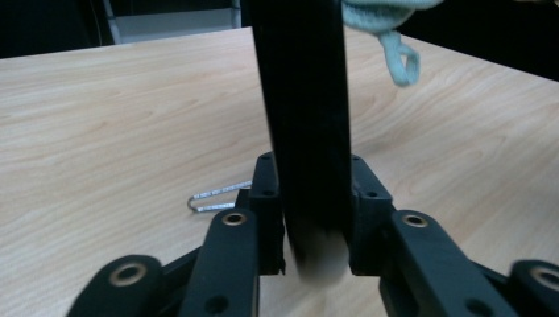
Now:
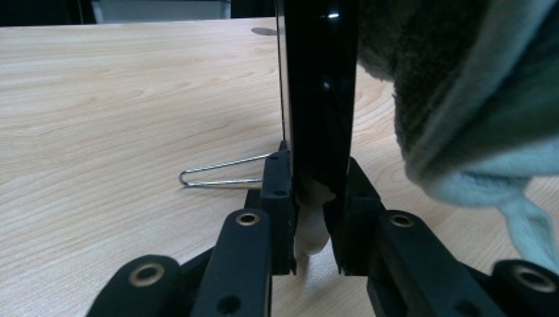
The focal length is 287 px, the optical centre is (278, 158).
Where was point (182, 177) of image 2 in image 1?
[190, 203]
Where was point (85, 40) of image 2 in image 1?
[97, 63]
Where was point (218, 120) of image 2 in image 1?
[227, 138]
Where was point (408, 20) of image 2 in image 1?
moved
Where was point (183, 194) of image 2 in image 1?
[192, 221]
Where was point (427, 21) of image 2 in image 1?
moved
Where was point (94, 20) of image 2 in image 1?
[111, 38]
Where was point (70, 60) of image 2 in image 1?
[83, 84]
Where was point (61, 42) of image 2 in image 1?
[75, 68]
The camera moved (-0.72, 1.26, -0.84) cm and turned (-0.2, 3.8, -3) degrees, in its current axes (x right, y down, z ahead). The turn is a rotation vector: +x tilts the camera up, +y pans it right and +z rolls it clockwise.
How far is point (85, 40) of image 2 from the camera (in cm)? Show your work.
Same point in image 1: (97, 63)
Lens distortion: small
With the camera's turn undone = (97, 63) rotated by (0.2, -3.8, 3) degrees = (75, 47)
Shift in x = 75 − 85 = -10 px
Pixels from centre = 75 − 278 = -203 px
Depth = (focal length × move right − pixels from centre × move ahead) / shift = (287 × (-0.72) − (-203) × (-0.84)) / (-10) = (-206.64 − 170.52) / (-10) = -377.16 / (-10) = 37.7 cm
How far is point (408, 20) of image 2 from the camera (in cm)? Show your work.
Same point in image 1: it moved, so can't triangulate
Depth ≈ 8.4 cm
